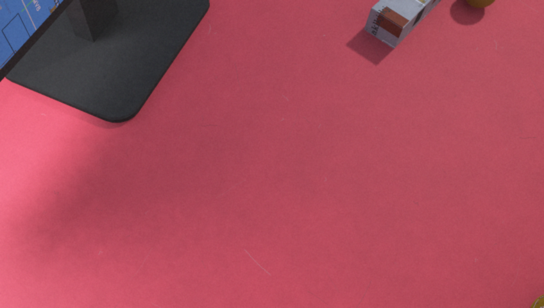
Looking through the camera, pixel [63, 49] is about fifty-seven centimetres away.
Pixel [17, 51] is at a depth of forty-five centimetres.
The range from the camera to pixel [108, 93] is fifty-four centimetres.
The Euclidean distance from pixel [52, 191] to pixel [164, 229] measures twelve centimetres.
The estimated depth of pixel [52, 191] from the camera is forty-nine centimetres.
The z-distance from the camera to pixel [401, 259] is forty-nine centimetres.
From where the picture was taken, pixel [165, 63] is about fifty-seven centimetres away.
